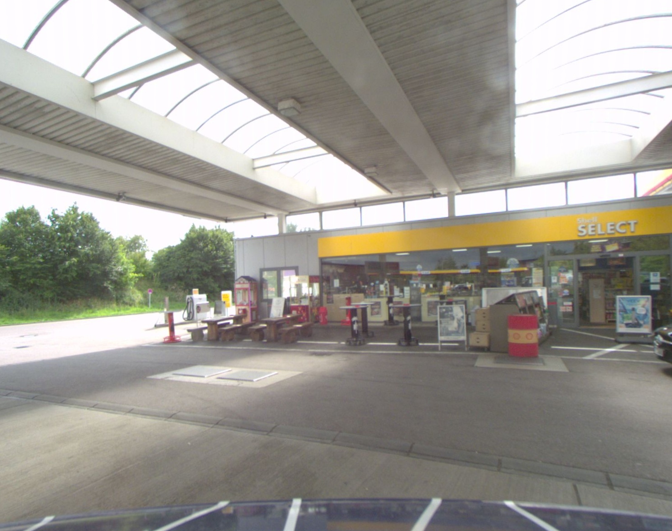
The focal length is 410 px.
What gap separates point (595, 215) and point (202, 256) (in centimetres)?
3338

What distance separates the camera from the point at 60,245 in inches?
1118

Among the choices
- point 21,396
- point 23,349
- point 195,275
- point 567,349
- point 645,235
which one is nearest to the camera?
point 21,396

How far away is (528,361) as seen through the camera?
888cm

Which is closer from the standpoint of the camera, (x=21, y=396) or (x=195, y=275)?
(x=21, y=396)

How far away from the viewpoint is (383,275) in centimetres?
2604

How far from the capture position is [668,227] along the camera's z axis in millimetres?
13168

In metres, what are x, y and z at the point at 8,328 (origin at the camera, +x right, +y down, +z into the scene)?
(-18.77, 3.57, 21.71)

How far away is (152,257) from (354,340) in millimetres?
32703

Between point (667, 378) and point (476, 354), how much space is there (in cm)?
350

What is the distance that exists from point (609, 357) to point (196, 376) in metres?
9.07

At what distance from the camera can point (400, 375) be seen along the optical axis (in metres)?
8.15

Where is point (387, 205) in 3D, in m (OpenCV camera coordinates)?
(1.94, -2.32, 16.81)

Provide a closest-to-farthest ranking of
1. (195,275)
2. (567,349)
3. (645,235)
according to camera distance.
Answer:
1. (567,349)
2. (645,235)
3. (195,275)

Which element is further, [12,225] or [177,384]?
[12,225]

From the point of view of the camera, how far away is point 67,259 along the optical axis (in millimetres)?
28727

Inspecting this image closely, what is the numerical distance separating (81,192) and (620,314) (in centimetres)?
1583

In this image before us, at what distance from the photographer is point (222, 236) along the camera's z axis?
140 ft

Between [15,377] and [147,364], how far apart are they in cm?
291

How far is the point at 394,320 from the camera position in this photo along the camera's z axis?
1625 cm

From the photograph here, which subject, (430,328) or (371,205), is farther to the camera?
(371,205)

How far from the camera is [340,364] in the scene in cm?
962

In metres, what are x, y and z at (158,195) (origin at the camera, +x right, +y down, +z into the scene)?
(-6.10, -2.36, 13.69)
